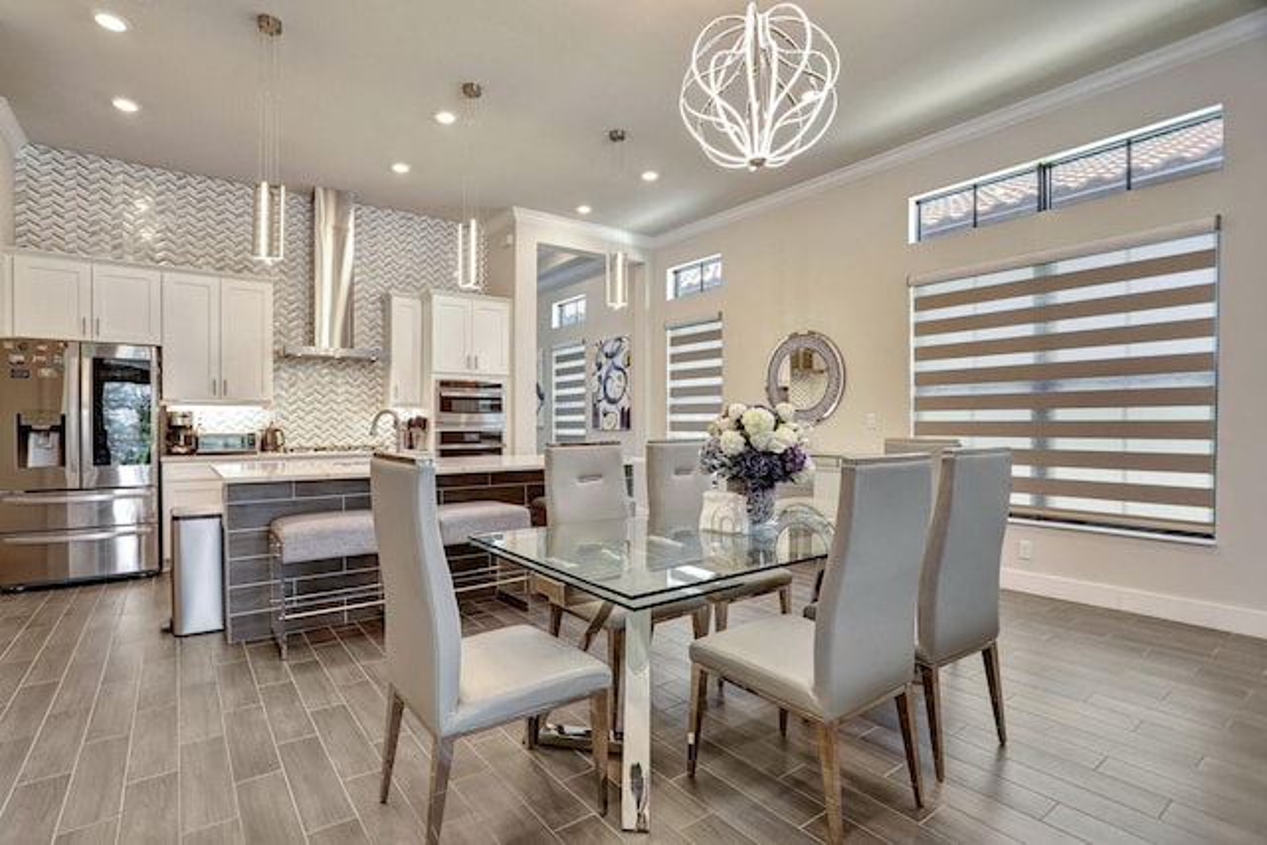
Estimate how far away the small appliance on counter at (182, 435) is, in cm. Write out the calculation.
Opposite edges: (180, 411), (180, 455)
True size ≈ 35.0 cm
Size in pixels = 455 − 411 = 44 px
Focal length ≈ 630 px
Depth = focal length × true size / size in pixels = 630 × 35.0 / 44 = 501.1 cm
